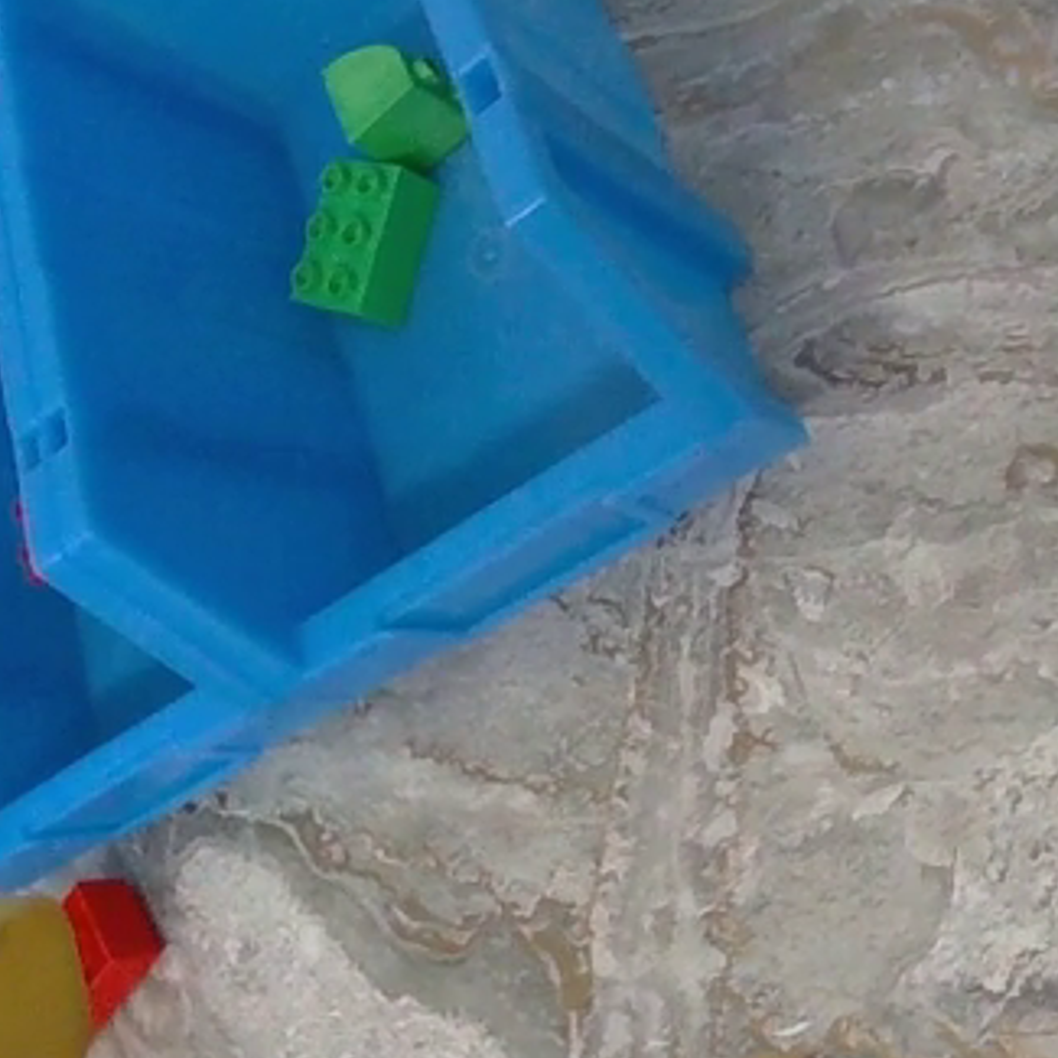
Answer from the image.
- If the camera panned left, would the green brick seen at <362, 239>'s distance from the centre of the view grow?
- No
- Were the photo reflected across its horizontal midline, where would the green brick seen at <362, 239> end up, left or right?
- Left
